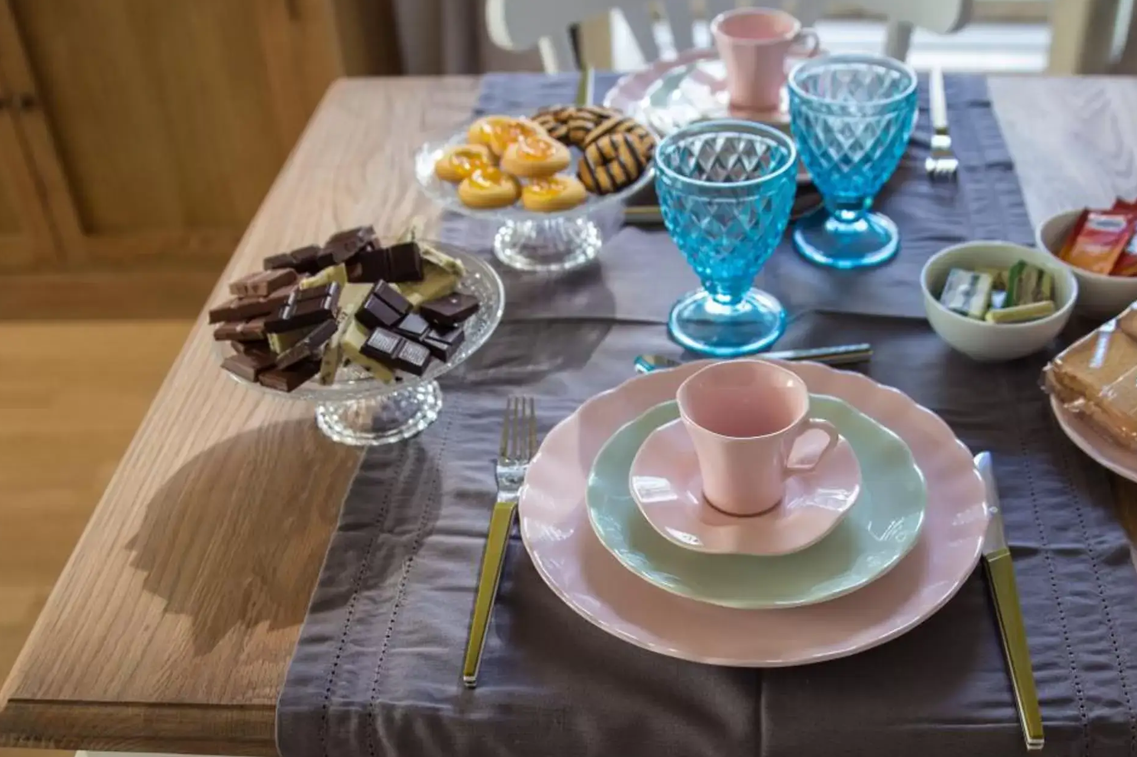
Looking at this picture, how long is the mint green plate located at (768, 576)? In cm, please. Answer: 19.1 cm
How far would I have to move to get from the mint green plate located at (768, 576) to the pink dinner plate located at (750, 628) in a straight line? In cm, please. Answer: 3.5 cm
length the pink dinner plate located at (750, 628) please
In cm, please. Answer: 26.1 cm
